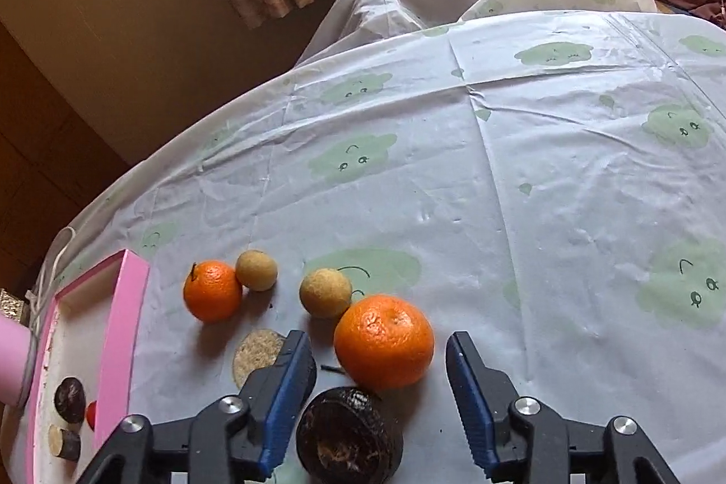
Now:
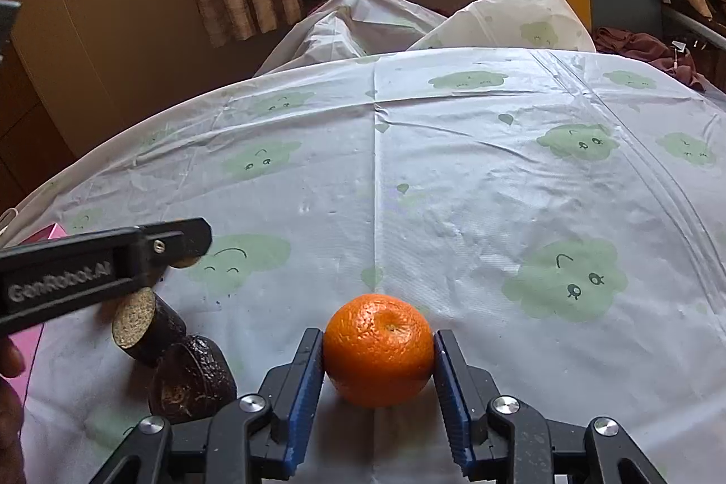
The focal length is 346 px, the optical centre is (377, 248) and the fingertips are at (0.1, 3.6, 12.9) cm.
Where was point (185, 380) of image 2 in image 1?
[349, 439]
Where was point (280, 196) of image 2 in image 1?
[390, 201]
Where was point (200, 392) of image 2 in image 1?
[372, 450]
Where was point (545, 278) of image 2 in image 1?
[672, 285]
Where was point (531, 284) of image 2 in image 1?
[661, 293]
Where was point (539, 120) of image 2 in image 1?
[638, 101]
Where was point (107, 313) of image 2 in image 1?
[213, 345]
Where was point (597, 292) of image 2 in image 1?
[713, 297]
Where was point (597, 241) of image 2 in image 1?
[710, 241]
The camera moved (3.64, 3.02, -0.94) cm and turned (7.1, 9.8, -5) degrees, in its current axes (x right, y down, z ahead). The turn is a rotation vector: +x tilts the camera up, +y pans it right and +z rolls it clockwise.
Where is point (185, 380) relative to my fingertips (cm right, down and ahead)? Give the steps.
Same point in image 1: (349, 439)
Lens distortion: large, but it mostly cancels out here
With the camera's turn undone = (349, 439) rotated by (-7.1, -9.8, 5) degrees = (262, 501)
Parallax in y = 501 - 380 = 121 px
Pixels from centre = 501 - 248 = 253 px
Depth = (focal length * move down - pixels from centre * move ahead) / parallax = (346 * 3.02 - 253 * (-0.94)) / 121 = (1044.92 - (-237.82)) / 121 = 1282.74 / 121 = 10.6 cm
Right of the camera ≈ -7.1 cm
Down from the camera ≈ 4.9 cm
From the fingertips = (right, down, depth) - fingertips = (-7.1, 4.9, 10.6) - (0.1, 3.6, 12.9) = (-7.2, 1.3, -2.3) cm
Between the fingers? no
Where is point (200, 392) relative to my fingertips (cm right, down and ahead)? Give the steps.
Same point in image 1: (372, 450)
Lens distortion: large, but it mostly cancels out here
With the camera's turn undone = (372, 450) rotated by (-7.1, -9.8, 5) degrees = (287, 514)
Parallax in y = 514 - 392 = 122 px
Pixels from centre = 514 - 248 = 266 px
Depth = (focal length * move down - pixels from centre * move ahead) / parallax = (346 * 3.02 - 266 * (-0.94)) / 122 = (1044.92 - (-250.04)) / 122 = 1294.96 / 122 = 10.6 cm
Right of the camera ≈ -6.5 cm
Down from the camera ≈ 5.3 cm
From the fingertips = (right, down, depth) - fingertips = (-6.5, 5.3, 10.6) - (0.1, 3.6, 12.9) = (-6.6, 1.7, -2.3) cm
Between the fingers? no
